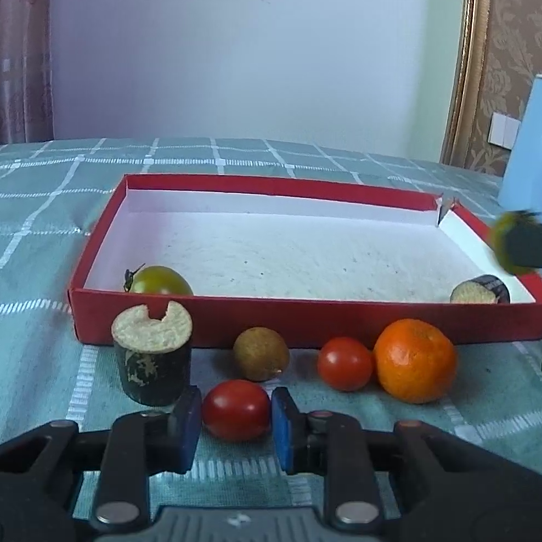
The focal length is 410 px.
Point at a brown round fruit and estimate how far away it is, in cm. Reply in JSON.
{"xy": [261, 354], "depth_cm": 18.5}
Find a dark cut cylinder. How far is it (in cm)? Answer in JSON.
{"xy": [152, 355], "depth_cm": 16.1}
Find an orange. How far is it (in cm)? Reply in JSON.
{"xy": [416, 361], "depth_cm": 17.5}
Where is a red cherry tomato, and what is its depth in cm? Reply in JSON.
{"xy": [236, 408], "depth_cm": 14.6}
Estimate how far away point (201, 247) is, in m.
0.300
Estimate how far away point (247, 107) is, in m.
1.088
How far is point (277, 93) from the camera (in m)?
1.054
